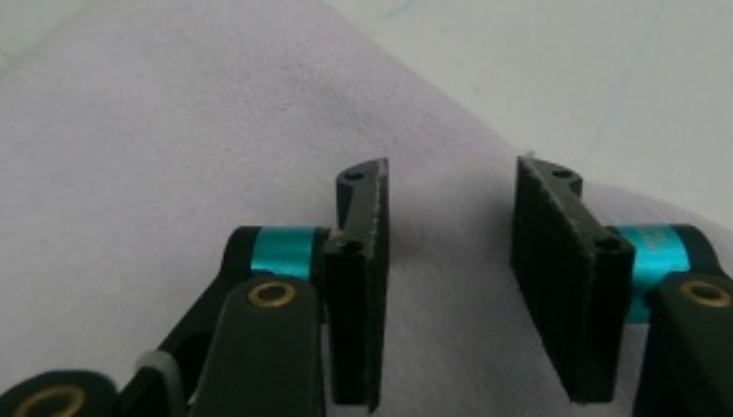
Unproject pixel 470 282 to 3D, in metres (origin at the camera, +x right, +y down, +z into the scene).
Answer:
(0.027, 0.019, 0.142)

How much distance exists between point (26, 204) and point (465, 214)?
12.3 cm

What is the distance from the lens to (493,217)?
148 mm

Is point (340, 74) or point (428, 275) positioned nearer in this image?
point (428, 275)

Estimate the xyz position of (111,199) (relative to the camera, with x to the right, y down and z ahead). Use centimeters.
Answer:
(-7.1, -0.3, 15.7)

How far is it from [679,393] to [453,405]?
7.6 cm

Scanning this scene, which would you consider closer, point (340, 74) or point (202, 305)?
point (202, 305)

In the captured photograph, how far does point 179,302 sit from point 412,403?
0.211ft

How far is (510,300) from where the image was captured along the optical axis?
13.7 centimetres

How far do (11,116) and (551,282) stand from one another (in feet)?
0.542

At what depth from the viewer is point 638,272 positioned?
0.250ft

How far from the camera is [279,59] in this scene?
0.173 metres

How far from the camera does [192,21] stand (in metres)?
0.181

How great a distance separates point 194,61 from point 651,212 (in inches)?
5.68

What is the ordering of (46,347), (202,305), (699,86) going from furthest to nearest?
(699,86), (46,347), (202,305)

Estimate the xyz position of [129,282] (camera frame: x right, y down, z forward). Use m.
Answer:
(-0.062, 0.019, 0.147)

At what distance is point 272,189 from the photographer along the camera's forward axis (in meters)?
0.155

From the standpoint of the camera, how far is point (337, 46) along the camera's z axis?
0.570ft

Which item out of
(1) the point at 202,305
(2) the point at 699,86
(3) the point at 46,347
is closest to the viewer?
(1) the point at 202,305

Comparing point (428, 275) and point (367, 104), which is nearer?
point (428, 275)

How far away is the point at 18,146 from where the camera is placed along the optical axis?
0.165m

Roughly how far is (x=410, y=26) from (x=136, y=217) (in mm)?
102

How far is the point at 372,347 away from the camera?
82mm
